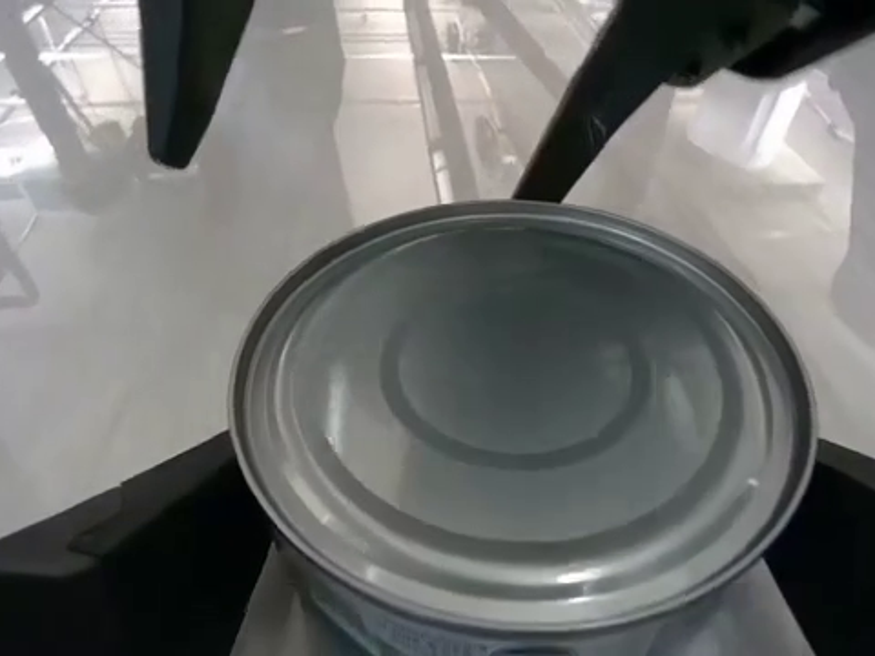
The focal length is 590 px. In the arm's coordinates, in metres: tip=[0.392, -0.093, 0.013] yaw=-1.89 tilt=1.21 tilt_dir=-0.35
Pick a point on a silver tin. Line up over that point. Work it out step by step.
Silver tin: at (524, 410)
Where the gripper would land: (512, 436)
Offset right in the image ≈ -0.002 m
Offset up in the image ≈ -0.013 m (as if seen from straight overhead; perspective puts the point's pixel above the landing spot)
Image right, in the arm's axes = (cos(yaw), sin(yaw)) = (cos(-1.89), sin(-1.89)) = (-0.314, -0.949)
Image up, in the arm's axes = (-sin(yaw), cos(yaw)) = (0.949, -0.314)
Move = offset right · image right + offset up · image up = -0.002 · (-0.314, -0.949) + (-0.013) · (0.949, -0.314) = (-0.012, 0.006) m
Target = tip + move = (0.392, -0.093) + (-0.012, 0.006) = (0.380, -0.087) m
Length of the move = √((-0.012)² + 0.006²) = 0.013 m
Lined up before the move (within 0.02 m)? 0.013 < 0.02, so yes
